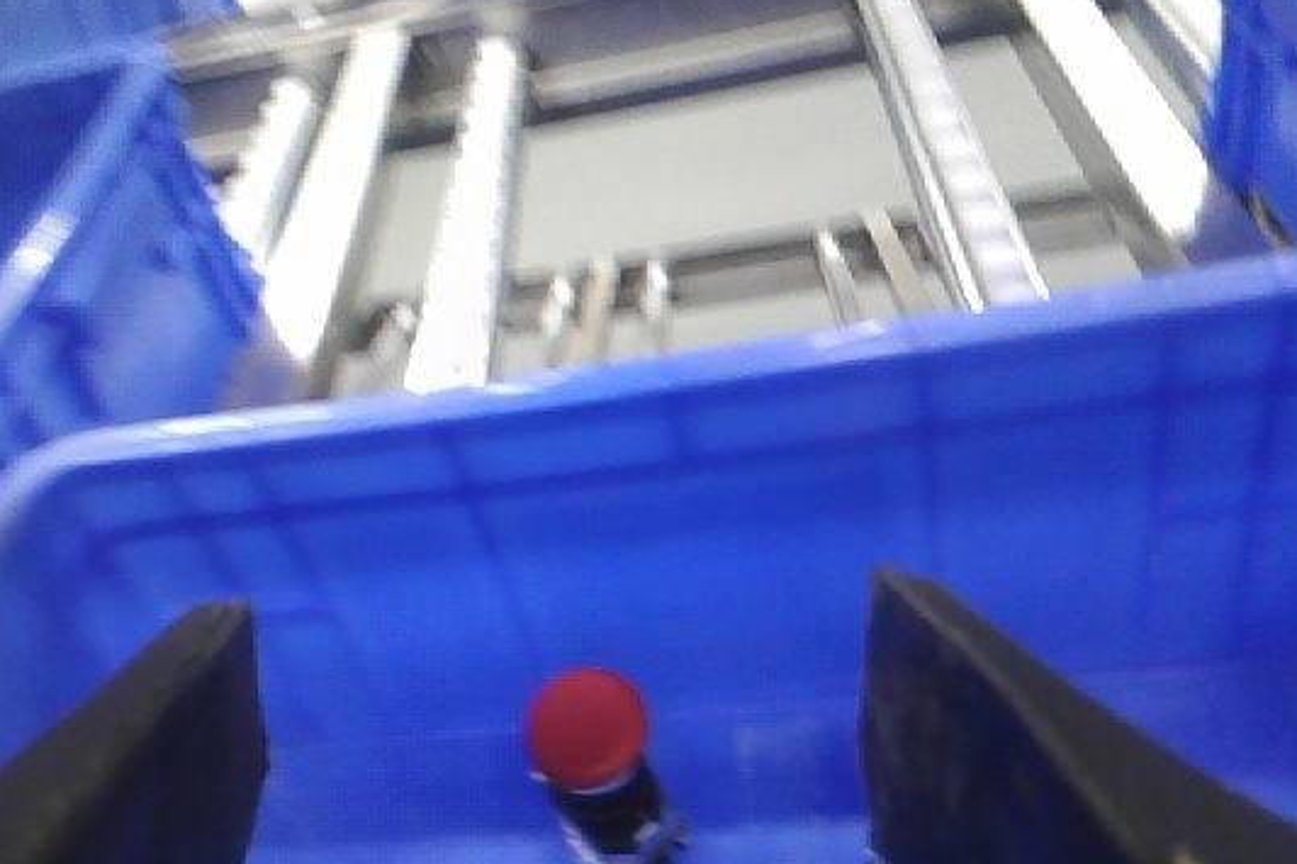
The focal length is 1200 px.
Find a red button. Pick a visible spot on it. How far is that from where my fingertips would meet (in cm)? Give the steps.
Where the fingertips would meet: at (566, 678), depth ≈ 11.7 cm
Red button: at (587, 724), depth ≈ 36.3 cm
Forward = object depth - fingertip depth = 36.3 - 11.7 = 24.6 cm
Right of the fingertips ≈ 1.3 cm
Down from the fingertips ≈ 8.1 cm
Total distance = √(forward² + right² + down²) = √(24.6² + 1.3² + 8.1²) = 25.9 cm
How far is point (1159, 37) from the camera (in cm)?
79.8
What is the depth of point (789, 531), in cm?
37.8
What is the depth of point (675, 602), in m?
0.403
